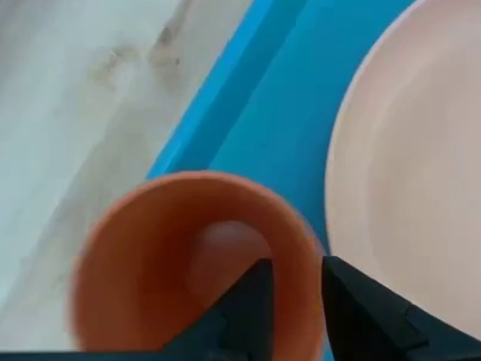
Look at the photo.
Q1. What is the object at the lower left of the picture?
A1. An orange cup

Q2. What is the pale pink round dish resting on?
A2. The pale pink dish is on a bright blue surface that looks like a tray.

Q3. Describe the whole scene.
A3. The camera looks down at an open cup and a round, pale dish close together, with a bright blue surface beneath the dish. A pale, marked surface fills the upper left. Dark gripper fingers reach in from the bottom edge.

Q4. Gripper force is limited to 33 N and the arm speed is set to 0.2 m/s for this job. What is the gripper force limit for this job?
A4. The gripper force limit is 33 N.

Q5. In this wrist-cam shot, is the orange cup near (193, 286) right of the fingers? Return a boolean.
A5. False

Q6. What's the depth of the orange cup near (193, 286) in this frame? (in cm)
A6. 16.3

